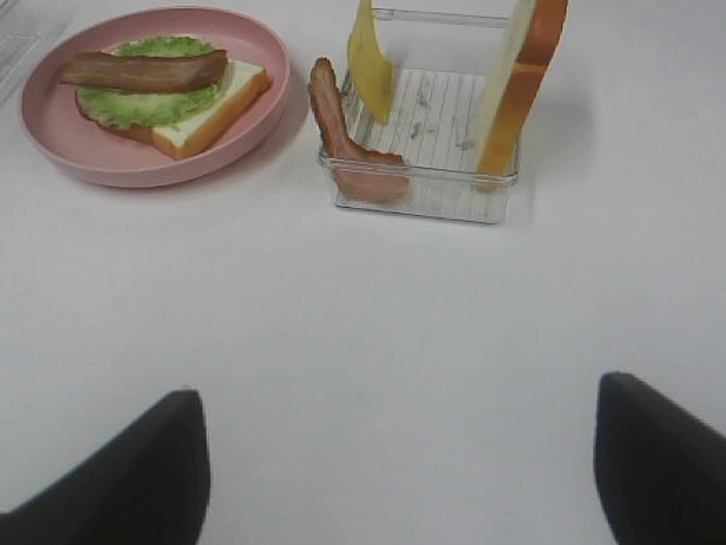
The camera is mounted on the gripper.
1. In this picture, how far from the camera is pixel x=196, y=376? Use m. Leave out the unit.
0.410
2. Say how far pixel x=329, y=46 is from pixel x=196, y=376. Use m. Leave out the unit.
0.336
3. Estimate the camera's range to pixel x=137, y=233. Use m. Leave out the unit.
0.482
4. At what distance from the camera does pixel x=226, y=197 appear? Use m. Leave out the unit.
0.501
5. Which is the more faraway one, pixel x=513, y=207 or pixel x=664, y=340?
pixel x=513, y=207
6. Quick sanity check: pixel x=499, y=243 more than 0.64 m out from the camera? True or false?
False.
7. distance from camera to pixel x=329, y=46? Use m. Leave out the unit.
0.612
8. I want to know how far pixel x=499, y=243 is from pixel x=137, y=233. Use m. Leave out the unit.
0.247
